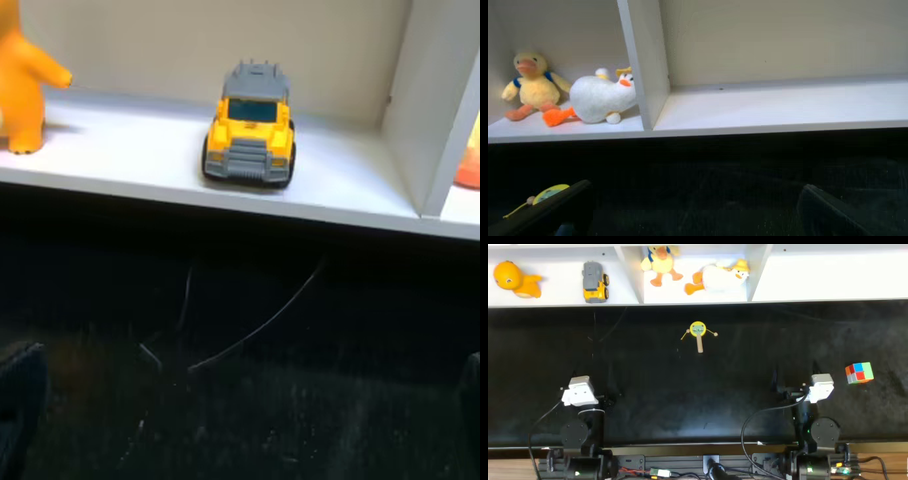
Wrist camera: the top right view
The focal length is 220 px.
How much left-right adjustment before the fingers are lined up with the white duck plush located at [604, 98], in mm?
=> 147 millimetres to the left.
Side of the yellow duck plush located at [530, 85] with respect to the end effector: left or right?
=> Left.
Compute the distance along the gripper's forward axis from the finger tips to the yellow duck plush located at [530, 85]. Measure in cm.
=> 30.7 centimetres.
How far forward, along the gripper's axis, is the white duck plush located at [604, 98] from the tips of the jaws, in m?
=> 0.228 metres.
